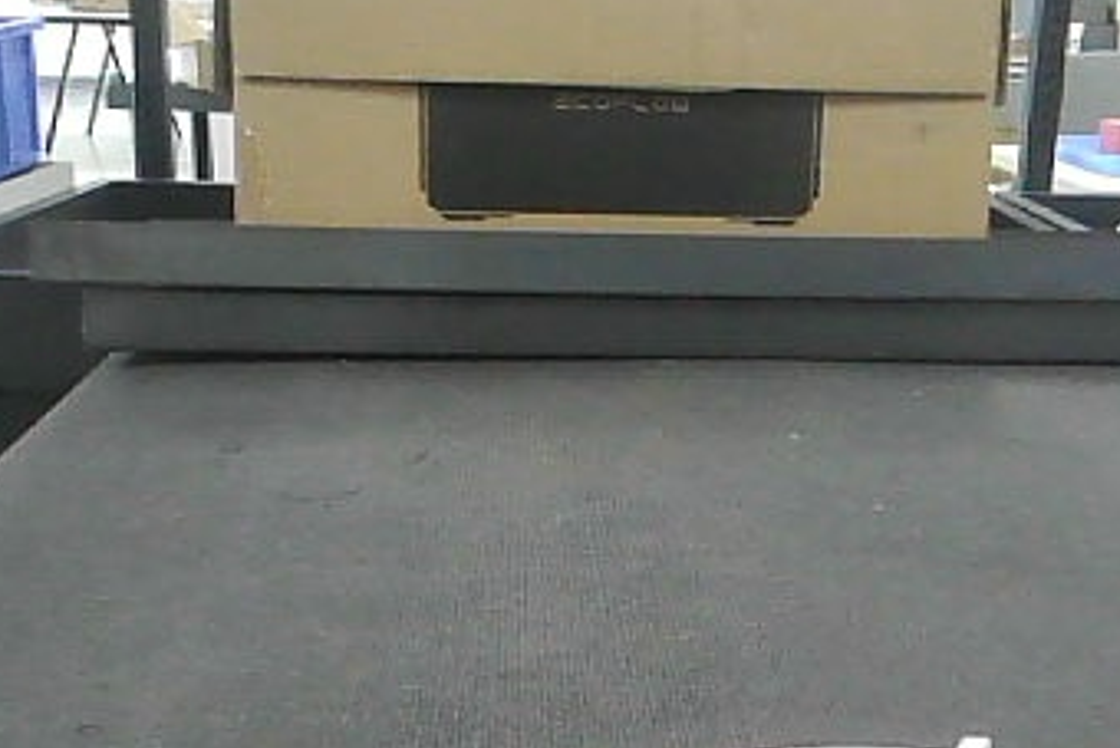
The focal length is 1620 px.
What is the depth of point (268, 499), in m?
0.73
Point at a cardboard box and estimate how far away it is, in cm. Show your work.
Location: (561, 44)
Edge pixels: (227, 36), (1001, 58)
Apparent span = √((1001 - 227)² + (58 - 36)²) = 774 px
Real span ≈ 46.0 cm
Distance = focal length × real span / apparent span = 1620 × 46.0 / 774 = 96.3 cm
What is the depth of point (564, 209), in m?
0.97
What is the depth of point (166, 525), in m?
0.69
